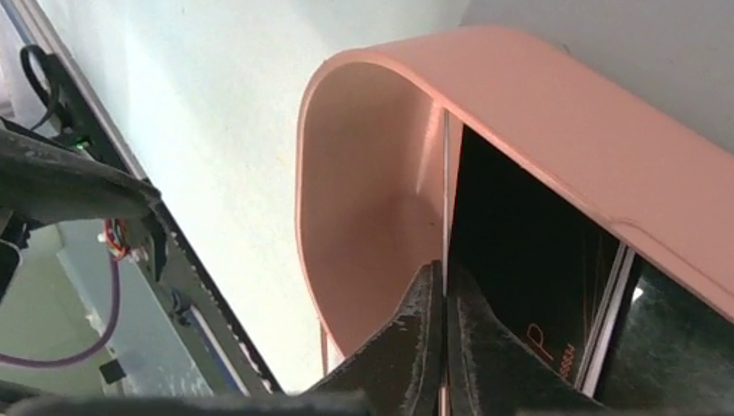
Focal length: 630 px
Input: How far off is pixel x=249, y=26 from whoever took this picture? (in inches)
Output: 9.9
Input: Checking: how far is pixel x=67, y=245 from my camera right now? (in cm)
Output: 88.9
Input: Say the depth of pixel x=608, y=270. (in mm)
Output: 131
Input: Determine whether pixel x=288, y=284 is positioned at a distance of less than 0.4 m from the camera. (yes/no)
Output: yes
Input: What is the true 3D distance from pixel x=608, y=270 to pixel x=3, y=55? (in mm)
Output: 767
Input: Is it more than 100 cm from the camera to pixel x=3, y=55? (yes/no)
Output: no
